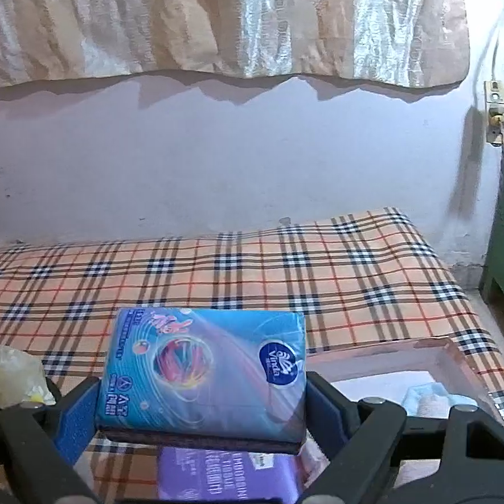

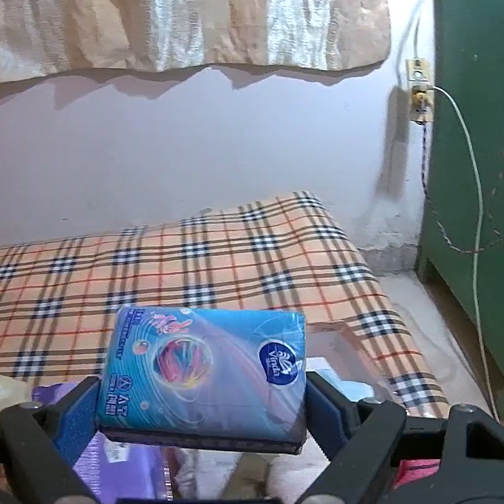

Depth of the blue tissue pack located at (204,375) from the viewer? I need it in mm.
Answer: ~127mm
